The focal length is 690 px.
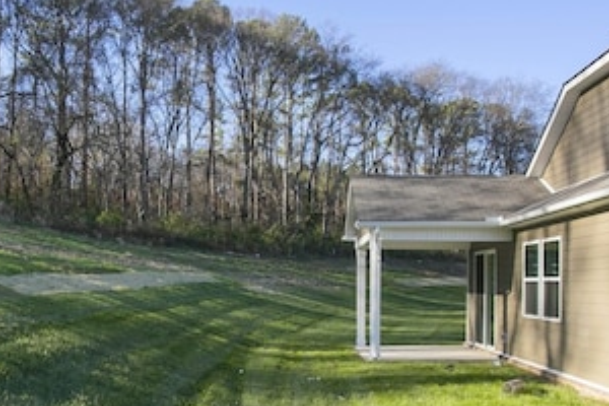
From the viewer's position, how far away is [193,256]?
94.2 feet

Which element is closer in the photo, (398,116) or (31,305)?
(31,305)

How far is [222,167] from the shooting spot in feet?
153

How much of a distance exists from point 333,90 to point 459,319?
87.5 ft

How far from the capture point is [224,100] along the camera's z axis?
43.3 meters

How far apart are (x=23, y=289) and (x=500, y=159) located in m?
47.1

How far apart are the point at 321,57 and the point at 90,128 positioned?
50.2 feet

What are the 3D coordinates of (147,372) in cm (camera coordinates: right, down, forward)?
(-188, 202, 796)

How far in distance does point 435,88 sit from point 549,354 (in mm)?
41331

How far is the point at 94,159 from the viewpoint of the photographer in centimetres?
3863

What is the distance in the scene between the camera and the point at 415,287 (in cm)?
3381

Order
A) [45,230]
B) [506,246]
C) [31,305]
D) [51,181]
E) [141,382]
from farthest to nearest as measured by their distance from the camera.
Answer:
[51,181] → [45,230] → [506,246] → [31,305] → [141,382]

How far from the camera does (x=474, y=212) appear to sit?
12319mm

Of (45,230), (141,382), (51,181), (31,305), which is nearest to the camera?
(141,382)

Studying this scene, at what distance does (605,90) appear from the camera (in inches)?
410

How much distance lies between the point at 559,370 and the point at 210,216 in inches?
1221

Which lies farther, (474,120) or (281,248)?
(474,120)

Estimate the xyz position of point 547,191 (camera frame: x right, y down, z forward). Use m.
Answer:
(4.19, -0.16, 12.69)

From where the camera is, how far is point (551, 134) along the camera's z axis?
40.5 feet

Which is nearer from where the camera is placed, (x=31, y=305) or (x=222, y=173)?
(x=31, y=305)

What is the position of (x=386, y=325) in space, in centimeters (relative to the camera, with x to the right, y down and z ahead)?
(212, 326, 1833)

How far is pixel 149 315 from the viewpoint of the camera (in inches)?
466

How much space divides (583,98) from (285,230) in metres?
29.5
